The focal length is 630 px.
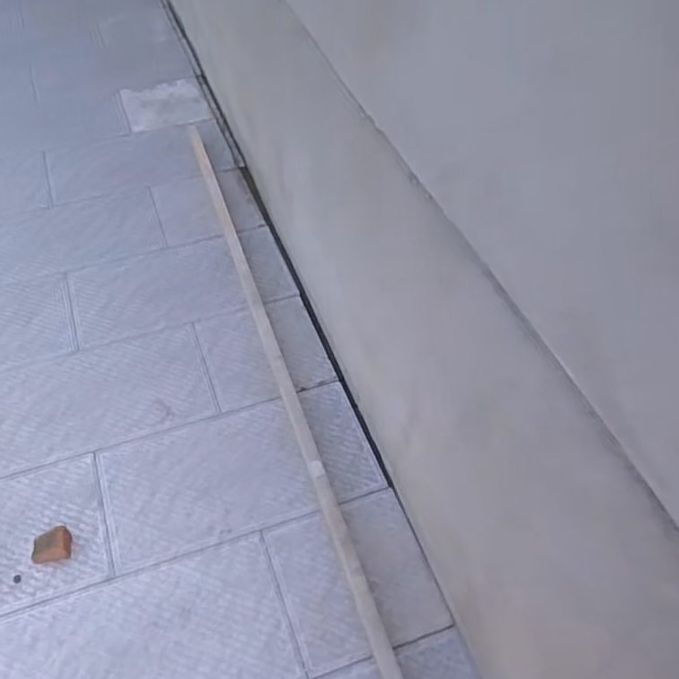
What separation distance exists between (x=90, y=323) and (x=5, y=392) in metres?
0.273

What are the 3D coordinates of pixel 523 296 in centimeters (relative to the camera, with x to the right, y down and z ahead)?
(19.4, -4.5, 68.3)

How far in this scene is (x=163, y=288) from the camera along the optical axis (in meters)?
1.712

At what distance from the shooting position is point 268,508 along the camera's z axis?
1.334 m

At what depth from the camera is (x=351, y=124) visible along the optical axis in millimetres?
1058

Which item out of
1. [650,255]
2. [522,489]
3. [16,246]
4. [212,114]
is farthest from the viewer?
[212,114]

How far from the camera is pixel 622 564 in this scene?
0.651 metres

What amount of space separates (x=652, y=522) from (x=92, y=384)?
127.8 centimetres

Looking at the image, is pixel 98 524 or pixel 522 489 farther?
pixel 98 524

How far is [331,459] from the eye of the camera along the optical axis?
143.1cm

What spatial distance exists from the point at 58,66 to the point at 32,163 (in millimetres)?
597

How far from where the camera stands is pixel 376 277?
1154mm

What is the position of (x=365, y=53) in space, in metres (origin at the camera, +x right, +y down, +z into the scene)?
(0.035, -0.407, 0.909)

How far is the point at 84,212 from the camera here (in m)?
1.902

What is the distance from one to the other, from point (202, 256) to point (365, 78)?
0.959 metres

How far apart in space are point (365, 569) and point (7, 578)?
0.716 m

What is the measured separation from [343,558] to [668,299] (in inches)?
35.15

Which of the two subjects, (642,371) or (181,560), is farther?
(181,560)

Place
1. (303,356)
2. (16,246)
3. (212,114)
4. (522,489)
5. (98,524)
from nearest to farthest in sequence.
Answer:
(522,489) < (98,524) < (303,356) < (16,246) < (212,114)

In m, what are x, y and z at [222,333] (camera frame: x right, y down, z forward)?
(-0.304, -0.015, 1.608)

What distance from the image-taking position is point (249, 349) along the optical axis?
1.570 m

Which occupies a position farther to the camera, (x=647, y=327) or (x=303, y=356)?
(x=303, y=356)

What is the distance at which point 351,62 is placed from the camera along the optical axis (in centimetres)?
96.5
